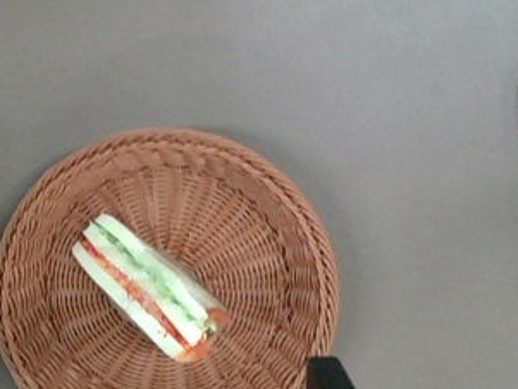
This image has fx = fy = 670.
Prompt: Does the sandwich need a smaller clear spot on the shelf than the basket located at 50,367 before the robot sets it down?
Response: Yes.

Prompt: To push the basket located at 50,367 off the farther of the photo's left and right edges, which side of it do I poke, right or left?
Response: Left.

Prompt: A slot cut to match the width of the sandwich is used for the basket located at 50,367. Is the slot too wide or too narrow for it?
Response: Too narrow.

